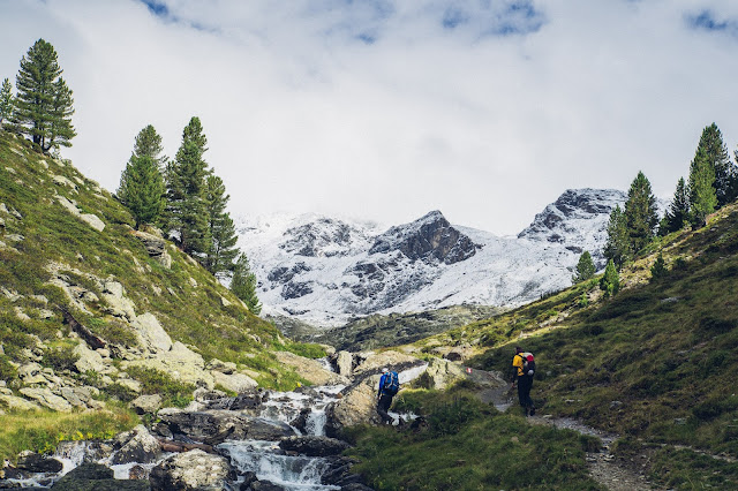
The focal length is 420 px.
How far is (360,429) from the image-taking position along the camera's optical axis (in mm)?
22750

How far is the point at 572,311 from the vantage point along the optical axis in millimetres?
52531

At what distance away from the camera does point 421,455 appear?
18.2m

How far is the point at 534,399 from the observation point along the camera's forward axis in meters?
24.2

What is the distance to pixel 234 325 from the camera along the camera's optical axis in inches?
1778

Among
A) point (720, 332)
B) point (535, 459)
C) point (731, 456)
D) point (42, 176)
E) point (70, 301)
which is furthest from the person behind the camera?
point (42, 176)

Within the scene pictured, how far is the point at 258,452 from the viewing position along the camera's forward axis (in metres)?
20.2

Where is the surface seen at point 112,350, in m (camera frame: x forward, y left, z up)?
(24.80, 15.25, -6.27)

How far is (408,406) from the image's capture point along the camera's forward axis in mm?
27453

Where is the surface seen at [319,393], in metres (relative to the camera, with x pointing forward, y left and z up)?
(34.34, 4.03, -12.19)

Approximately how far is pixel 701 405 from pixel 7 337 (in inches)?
1145

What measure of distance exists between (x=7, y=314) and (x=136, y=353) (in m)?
7.07

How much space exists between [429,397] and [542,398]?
7.58 meters

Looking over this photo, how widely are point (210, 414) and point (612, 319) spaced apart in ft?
109

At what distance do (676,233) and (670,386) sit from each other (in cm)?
5877

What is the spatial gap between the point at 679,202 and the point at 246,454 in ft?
281

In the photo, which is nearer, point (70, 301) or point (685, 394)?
point (685, 394)

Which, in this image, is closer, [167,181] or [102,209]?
[102,209]

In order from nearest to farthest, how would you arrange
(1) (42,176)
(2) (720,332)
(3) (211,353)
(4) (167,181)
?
(2) (720,332) → (3) (211,353) → (1) (42,176) → (4) (167,181)

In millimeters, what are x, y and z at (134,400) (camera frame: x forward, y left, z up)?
(21578, 12134, -8020)

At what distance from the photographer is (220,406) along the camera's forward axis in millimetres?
26047

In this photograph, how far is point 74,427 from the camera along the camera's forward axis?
55.9 ft

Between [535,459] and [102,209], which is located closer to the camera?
[535,459]
